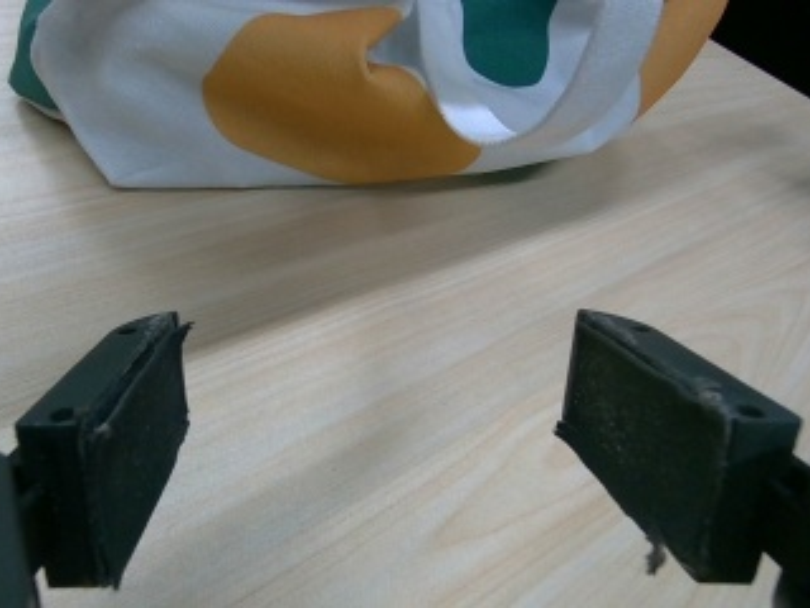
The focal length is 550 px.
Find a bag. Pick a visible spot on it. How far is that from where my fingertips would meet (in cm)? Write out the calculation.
Where the fingertips would meet: at (381, 340), depth ≈ 11.4 cm
Bag: at (208, 92), depth ≈ 18.2 cm
Forward = object depth − fingertip depth = 18.2 − 11.4 = 6.8 cm
Right of the fingertips ≈ -5.1 cm
Down from the fingertips ≈ -7.8 cm
Distance = √(forward² + right² + down²) = √(6.8² + (-5.1)² + (-7.8)²) = 11.5 cm
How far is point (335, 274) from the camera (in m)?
0.20
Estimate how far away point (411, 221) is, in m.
0.23
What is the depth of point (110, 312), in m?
0.17
